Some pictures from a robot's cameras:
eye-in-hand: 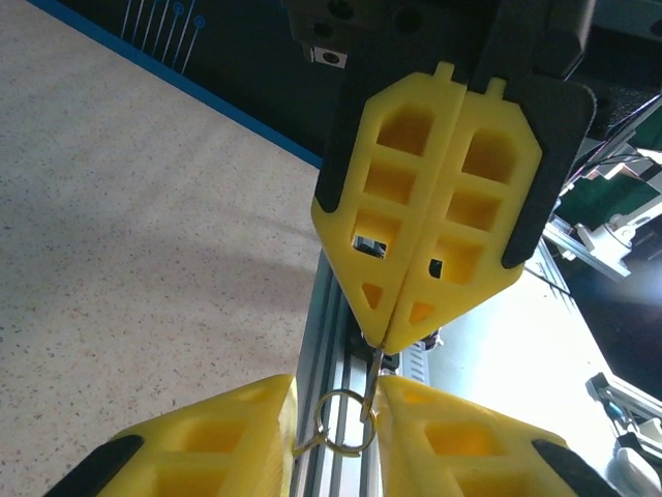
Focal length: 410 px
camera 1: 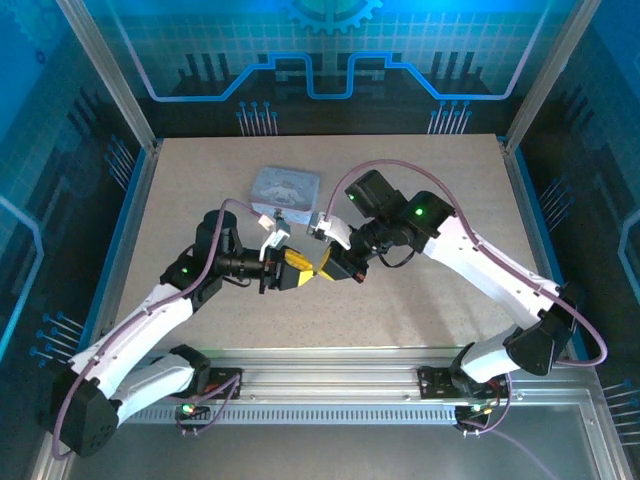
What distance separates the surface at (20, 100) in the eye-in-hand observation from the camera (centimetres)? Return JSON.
{"result_cm": 47.0}
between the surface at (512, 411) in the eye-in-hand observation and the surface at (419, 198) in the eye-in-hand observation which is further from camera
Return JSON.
{"result": "surface at (512, 411) in the eye-in-hand observation"}
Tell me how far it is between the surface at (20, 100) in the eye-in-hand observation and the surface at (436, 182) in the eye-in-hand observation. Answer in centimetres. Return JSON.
{"result_cm": 55.9}
